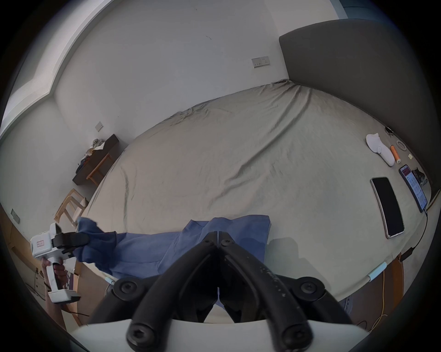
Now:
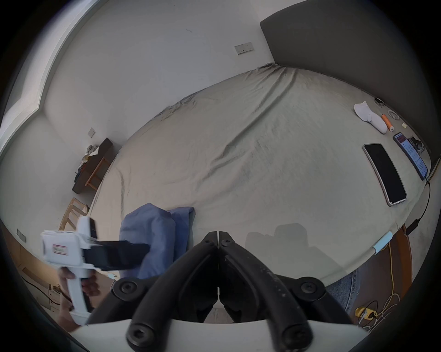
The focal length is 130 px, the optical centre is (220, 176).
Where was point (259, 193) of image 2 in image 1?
[272, 220]
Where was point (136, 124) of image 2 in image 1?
[145, 124]
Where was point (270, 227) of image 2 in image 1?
[280, 253]
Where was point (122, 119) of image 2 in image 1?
[131, 117]
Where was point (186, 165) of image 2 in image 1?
[197, 179]
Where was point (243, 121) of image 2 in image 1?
[258, 141]
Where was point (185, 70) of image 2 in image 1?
[200, 77]
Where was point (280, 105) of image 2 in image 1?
[295, 128]
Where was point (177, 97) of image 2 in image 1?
[189, 103]
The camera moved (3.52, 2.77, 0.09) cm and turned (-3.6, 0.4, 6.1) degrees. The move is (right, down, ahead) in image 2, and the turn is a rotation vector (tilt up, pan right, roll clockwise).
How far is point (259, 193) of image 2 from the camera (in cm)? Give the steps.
Match in image 1: (272, 220)
Lens distortion: too large to triangulate
Depth by eye ~ 24.0 cm
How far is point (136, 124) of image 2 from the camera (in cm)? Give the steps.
Match in image 1: (145, 124)
Lens distortion: too large to triangulate
Depth by eye ~ 131.6 cm
